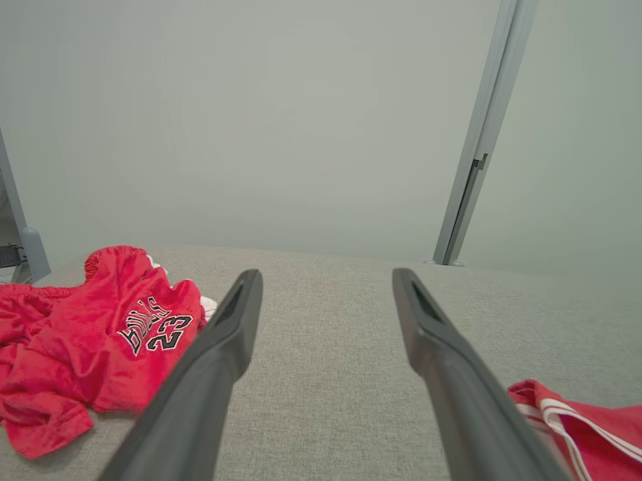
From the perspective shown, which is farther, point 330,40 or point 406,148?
point 406,148

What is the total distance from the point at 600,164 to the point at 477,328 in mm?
628

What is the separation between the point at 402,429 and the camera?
22.0 centimetres

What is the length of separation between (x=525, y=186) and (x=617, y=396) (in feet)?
1.846

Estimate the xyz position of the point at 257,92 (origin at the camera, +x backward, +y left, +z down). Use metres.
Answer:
(-0.642, 0.120, -0.282)

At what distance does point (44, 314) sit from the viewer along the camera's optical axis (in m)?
0.286

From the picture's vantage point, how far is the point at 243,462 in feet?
0.644

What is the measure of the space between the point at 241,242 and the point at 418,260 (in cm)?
42.3

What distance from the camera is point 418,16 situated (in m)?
0.587

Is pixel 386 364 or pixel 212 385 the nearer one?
pixel 212 385

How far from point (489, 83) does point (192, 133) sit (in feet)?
1.946

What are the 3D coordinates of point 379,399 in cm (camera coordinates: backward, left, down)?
(-24.1, -4.4, 12.1)

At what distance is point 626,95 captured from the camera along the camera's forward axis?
625 millimetres

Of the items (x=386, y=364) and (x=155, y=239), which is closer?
(x=386, y=364)

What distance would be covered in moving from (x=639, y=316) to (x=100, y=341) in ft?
1.917

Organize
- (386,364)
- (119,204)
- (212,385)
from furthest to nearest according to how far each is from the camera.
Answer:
(119,204) → (386,364) → (212,385)

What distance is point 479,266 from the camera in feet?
2.631

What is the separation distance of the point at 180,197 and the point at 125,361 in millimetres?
556

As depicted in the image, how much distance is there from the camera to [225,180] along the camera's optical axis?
27.99 inches

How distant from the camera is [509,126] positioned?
2.184ft

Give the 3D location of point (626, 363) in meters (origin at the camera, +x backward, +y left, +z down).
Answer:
(-0.293, -0.299, 0.120)

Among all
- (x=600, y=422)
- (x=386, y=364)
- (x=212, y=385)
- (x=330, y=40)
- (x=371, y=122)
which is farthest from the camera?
(x=371, y=122)

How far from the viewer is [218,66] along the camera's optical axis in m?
0.624
